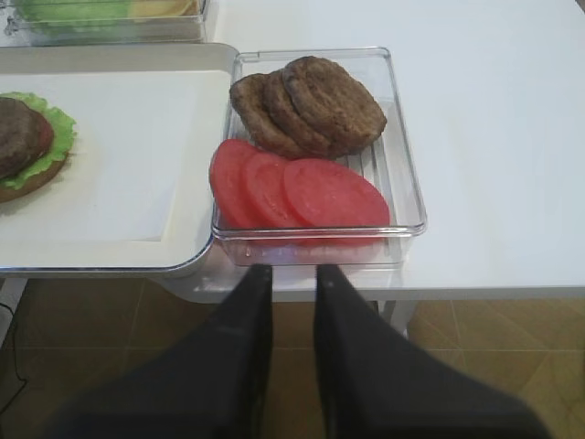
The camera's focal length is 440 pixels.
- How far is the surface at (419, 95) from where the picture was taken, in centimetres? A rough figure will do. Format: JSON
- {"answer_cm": 42}
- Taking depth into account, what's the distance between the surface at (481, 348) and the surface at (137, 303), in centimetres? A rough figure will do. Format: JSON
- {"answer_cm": 89}
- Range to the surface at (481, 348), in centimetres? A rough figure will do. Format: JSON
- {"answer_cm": 112}
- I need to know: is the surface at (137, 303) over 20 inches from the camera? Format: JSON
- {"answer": true}
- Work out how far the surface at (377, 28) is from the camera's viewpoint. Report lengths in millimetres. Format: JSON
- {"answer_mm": 491}
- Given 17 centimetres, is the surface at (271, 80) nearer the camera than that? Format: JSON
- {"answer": false}
